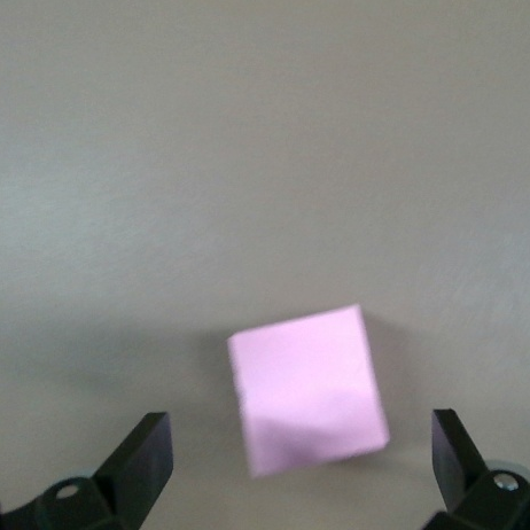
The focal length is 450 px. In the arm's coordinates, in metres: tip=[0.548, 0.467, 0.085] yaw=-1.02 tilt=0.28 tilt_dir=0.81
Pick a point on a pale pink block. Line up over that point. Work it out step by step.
Pale pink block: at (304, 375)
Spot straight below the gripper: (312, 402)
Offset right in the image ≈ -0.003 m
Offset up in the image ≈ 0.012 m
Image right, in the arm's axes = (cos(yaw), sin(yaw)) = (cos(-1.02), sin(-1.02)) = (0.523, -0.852)
Image up, in the arm's axes = (-sin(yaw), cos(yaw)) = (0.852, 0.523)
Move = offset right × image right + offset up × image up = -0.003 × (0.523, -0.852) + 0.012 × (0.852, 0.523) = (0.009, 0.009) m
New position = tip + move = (0.548, 0.467) + (0.009, 0.009) = (0.557, 0.476) m
Length of the move = √(0.009² + 0.009²) = 0.013 m
Already lined up (within 0.02 m)? 0.013 < 0.02, so yes
